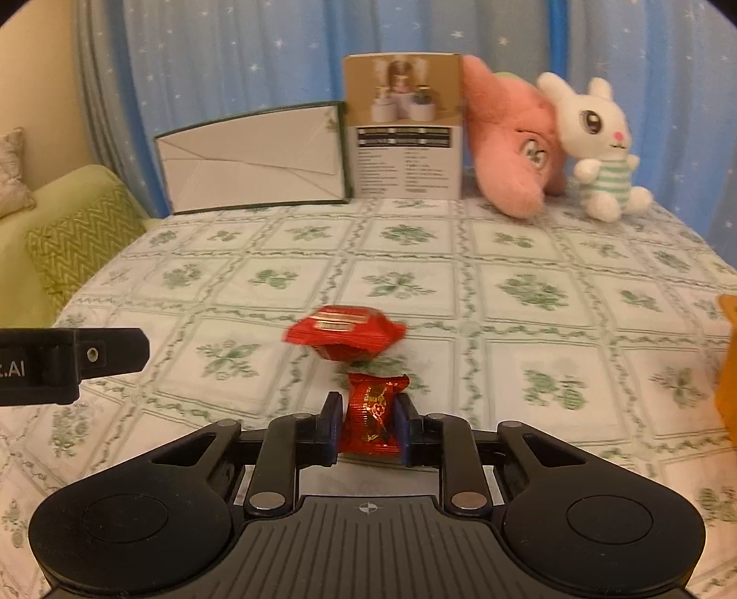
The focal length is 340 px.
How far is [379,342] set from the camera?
6.48 inches

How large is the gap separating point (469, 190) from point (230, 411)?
1.244 feet

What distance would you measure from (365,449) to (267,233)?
285 millimetres

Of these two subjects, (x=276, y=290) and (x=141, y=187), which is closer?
(x=276, y=290)

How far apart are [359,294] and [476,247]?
4.80 inches

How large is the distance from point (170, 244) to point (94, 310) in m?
0.129

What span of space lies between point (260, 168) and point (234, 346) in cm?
27.0

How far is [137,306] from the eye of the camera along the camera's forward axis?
0.873 ft

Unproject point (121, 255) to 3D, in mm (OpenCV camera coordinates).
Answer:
(-317, -82, 359)

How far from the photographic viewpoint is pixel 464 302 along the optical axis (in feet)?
0.779

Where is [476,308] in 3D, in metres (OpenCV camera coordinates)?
(0.076, -0.007, 0.230)

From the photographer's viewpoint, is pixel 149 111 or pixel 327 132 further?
pixel 149 111

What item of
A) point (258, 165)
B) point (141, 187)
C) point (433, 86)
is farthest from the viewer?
point (141, 187)

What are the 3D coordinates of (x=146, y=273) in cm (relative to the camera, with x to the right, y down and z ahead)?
(-23.4, -4.8, 31.0)

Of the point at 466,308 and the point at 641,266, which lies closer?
the point at 466,308

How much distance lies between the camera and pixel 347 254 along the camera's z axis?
0.987 feet

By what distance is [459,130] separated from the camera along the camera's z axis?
0.345 metres

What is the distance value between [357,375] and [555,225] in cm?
29.7

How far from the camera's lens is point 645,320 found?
0.666ft

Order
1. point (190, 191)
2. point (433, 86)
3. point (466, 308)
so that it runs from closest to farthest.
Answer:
1. point (466, 308)
2. point (433, 86)
3. point (190, 191)

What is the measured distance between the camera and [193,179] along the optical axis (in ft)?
1.331

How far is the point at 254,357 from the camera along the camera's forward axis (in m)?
0.211

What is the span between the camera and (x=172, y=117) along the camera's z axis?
2.755ft
